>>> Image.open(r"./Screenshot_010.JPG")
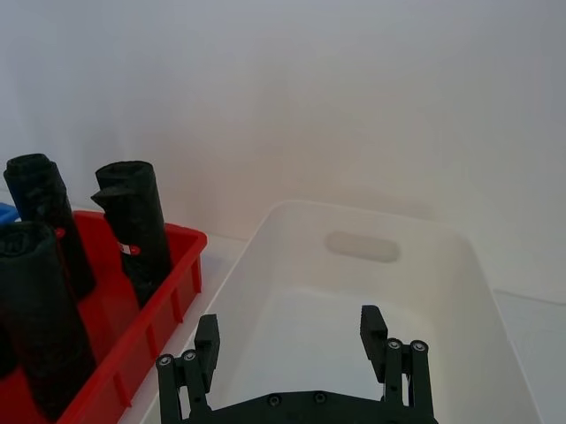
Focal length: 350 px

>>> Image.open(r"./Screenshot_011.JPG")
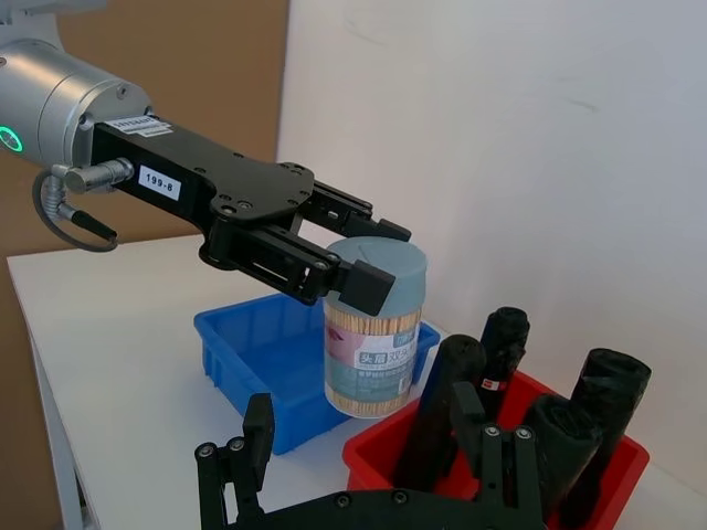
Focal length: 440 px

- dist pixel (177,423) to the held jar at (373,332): 0.327m.
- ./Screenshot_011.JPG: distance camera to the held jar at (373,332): 0.194m.
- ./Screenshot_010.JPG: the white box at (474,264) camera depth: 0.292m.
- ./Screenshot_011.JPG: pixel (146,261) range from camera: 0.705m.
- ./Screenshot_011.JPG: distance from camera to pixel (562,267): 0.522m.
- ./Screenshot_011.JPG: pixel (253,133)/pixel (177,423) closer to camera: Pixel (177,423).
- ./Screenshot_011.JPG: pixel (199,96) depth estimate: 0.763m.
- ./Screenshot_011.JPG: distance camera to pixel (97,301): 0.591m.
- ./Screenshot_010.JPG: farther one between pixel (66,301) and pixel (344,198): Pixel (344,198).
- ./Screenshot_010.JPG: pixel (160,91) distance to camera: 0.419m.
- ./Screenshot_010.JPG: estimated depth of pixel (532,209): 0.372m.
